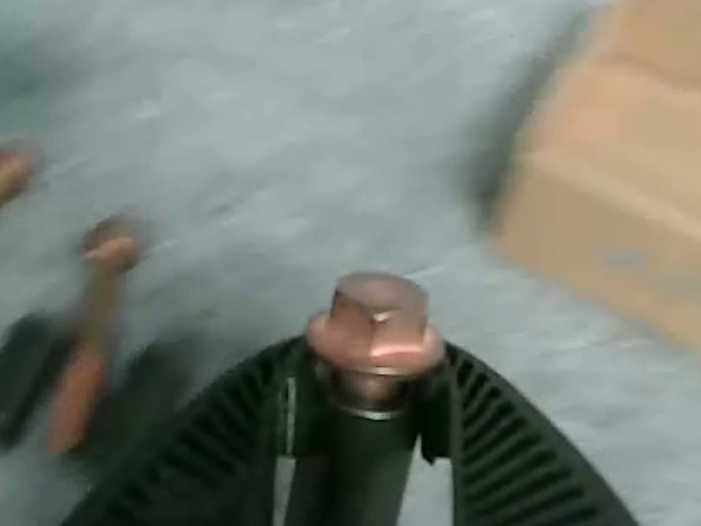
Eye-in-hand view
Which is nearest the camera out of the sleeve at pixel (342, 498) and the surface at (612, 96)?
sleeve at pixel (342, 498)

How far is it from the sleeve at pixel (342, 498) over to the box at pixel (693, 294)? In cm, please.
16.6

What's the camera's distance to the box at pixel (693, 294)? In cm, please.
23.9

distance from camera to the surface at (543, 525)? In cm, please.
8.7

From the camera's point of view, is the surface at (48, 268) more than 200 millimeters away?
Yep.

